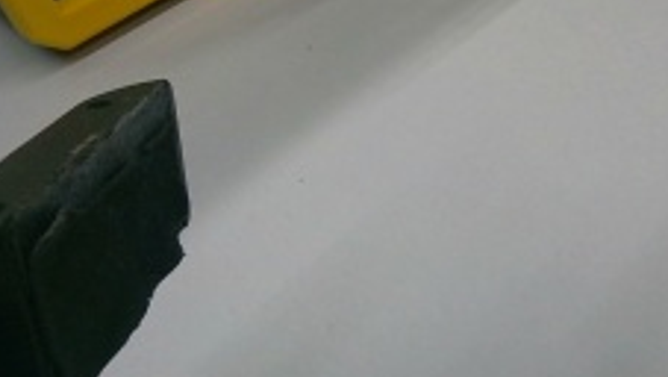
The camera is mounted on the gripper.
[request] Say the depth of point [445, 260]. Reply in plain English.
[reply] Point [445, 260] lies at roughly 7.0 in from the camera.
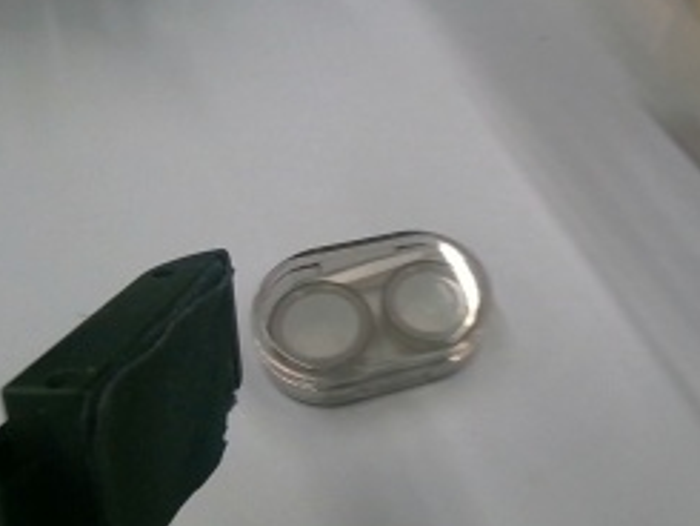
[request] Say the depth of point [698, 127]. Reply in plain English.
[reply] Point [698, 127] lies at roughly 9.2 in from the camera.
